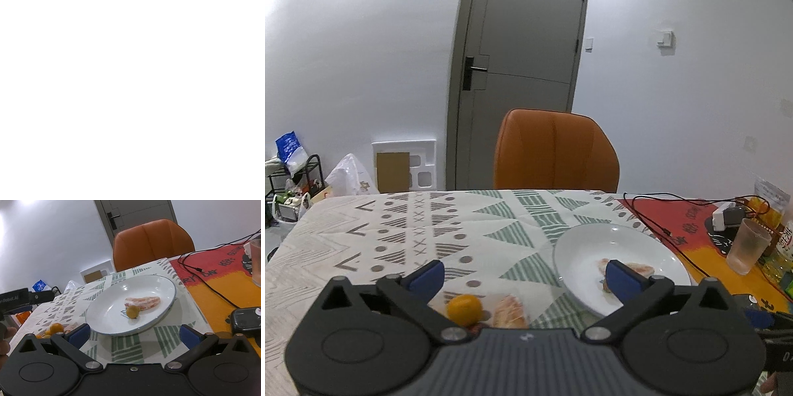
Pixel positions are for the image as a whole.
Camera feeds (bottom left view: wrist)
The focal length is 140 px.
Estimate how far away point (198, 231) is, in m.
1.131
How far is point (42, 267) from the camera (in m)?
1.732
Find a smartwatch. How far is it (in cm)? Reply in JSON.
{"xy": [250, 319], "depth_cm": 15.9}
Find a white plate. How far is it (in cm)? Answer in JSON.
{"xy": [111, 299], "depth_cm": 36.5}
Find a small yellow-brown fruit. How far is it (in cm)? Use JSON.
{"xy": [132, 312], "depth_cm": 28.6}
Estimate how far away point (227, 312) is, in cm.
22.0
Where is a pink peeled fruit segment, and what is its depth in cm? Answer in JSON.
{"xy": [143, 301], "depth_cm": 29.8}
